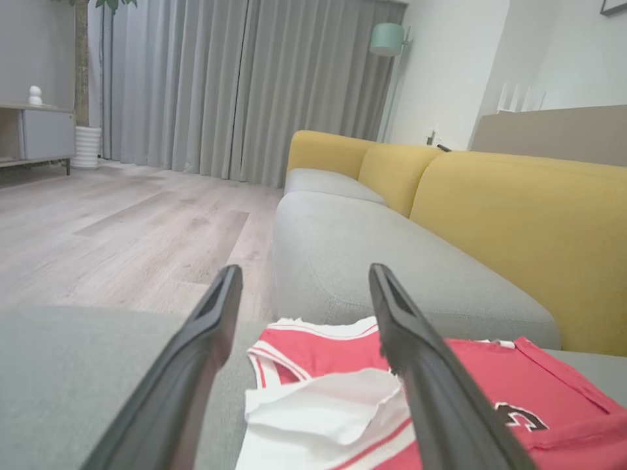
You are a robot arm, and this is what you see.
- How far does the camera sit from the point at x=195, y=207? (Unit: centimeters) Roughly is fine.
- Approximately 222 cm
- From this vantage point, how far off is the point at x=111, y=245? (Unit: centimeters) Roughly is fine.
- Approximately 137 cm
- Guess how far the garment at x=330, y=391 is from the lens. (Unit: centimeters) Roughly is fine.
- Approximately 23 cm
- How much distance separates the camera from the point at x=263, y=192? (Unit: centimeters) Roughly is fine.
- Approximately 319 cm
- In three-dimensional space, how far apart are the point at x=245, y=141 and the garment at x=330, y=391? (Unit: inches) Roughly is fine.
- Approximately 140 in
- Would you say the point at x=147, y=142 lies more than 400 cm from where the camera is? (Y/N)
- N
